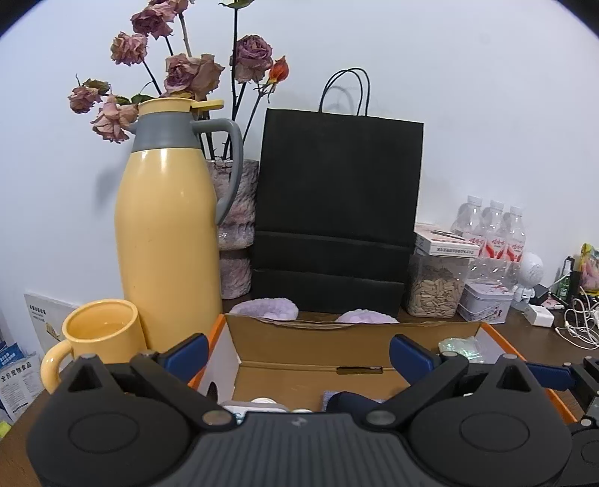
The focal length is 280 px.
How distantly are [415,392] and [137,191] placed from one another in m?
0.31

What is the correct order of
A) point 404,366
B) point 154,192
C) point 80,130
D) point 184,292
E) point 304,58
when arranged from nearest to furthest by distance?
1. point 404,366
2. point 154,192
3. point 184,292
4. point 304,58
5. point 80,130

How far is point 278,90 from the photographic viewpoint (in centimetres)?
45.1

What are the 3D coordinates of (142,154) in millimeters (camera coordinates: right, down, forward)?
(-180, -132, 260)

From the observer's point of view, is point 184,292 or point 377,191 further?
point 377,191

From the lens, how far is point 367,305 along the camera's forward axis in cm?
45.9

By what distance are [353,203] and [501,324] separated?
378 mm

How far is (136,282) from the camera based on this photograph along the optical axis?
0.942 ft

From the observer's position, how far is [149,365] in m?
0.08

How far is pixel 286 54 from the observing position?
1.391 feet

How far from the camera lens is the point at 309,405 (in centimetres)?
26.6

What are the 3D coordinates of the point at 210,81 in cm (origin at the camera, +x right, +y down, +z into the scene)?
(-12.2, -25.8, 30.0)

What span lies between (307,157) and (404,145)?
0.15 metres

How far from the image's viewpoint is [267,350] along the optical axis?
0.31 meters

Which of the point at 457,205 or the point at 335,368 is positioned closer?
the point at 335,368

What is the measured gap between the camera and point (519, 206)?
489 millimetres

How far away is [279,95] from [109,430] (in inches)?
21.78

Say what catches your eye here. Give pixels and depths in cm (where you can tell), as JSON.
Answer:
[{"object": "white cap", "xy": [267, 400]}, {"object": "orange cardboard box", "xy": [337, 337], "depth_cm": 30.5}, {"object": "black paper bag", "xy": [337, 210], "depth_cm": 42.1}, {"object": "yellow thermos", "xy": [169, 240], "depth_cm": 28.2}]
